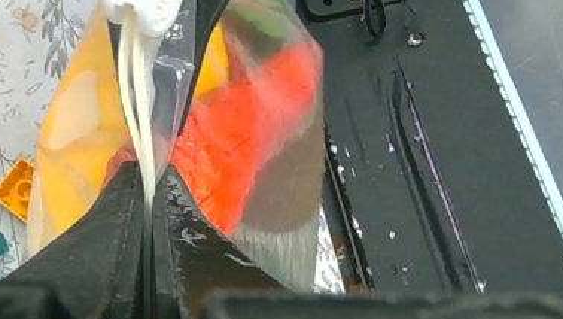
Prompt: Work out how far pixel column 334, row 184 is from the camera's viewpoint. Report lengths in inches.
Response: 17 inches

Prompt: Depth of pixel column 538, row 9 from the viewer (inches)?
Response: 19 inches

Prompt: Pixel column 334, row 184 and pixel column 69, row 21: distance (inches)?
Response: 9 inches

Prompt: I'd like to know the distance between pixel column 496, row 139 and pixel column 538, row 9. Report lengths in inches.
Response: 4 inches

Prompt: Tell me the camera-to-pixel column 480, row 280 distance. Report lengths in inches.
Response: 17 inches

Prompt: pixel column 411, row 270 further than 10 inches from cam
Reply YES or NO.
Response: YES

